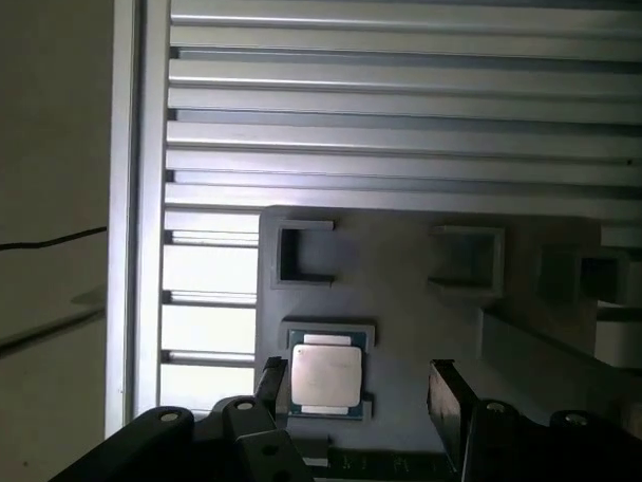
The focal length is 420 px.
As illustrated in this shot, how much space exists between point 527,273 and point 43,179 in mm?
1248

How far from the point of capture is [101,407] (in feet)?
3.77

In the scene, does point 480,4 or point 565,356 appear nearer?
point 565,356

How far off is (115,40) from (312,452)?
0.29m

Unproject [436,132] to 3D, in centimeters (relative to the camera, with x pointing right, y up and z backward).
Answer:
(7.4, 7.0, -26.7)

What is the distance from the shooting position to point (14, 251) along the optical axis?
1139 millimetres

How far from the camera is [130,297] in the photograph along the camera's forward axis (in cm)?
27.7

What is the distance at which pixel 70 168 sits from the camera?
3.690ft

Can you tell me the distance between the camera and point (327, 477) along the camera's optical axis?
0.24 metres

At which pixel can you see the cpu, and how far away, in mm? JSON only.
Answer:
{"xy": [326, 376], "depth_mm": 251}

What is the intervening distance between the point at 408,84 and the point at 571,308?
177 millimetres

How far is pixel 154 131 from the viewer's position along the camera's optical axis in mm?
274

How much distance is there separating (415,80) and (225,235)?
158 mm

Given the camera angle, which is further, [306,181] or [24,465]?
[24,465]

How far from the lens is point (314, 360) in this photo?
0.25 m

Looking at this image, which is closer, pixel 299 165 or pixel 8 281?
pixel 299 165

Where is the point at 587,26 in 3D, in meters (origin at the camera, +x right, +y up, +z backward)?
(0.170, 0.136, -0.262)

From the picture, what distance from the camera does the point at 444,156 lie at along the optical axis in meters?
0.27
